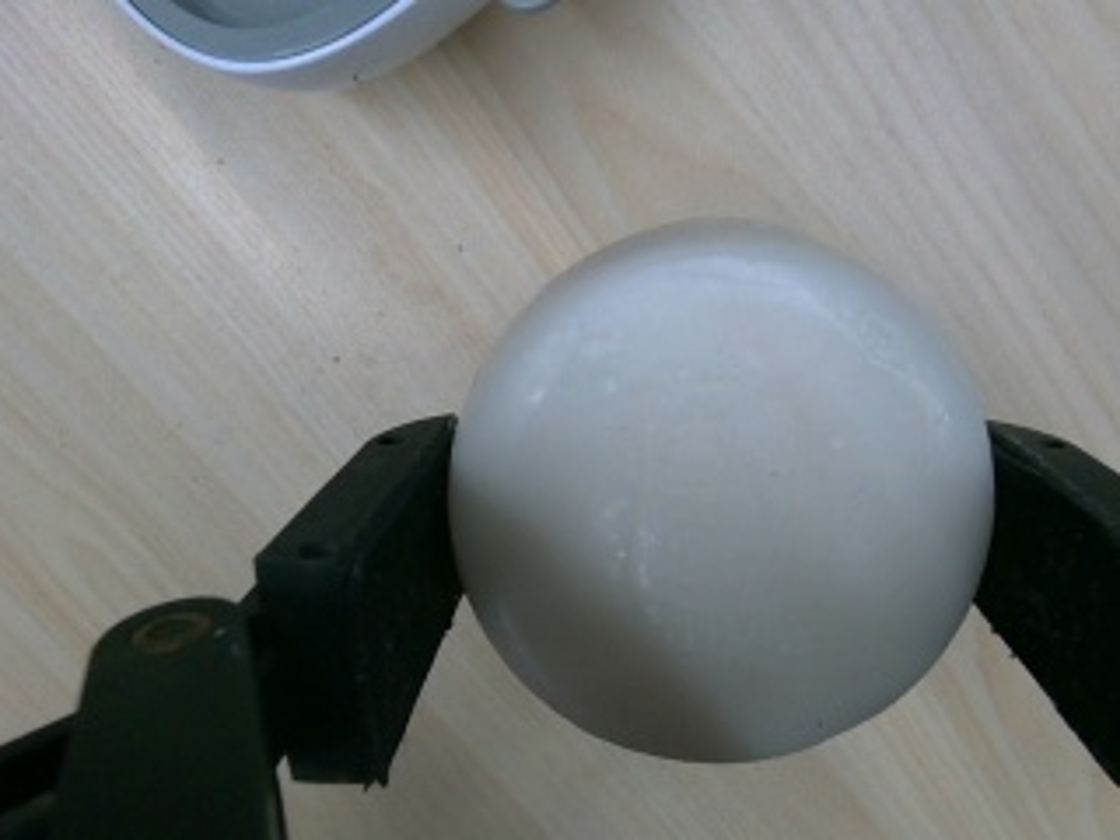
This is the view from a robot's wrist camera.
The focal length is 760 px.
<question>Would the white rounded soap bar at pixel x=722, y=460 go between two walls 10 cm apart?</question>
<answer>yes</answer>
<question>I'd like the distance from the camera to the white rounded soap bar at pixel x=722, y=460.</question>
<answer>about 7.5 cm</answer>
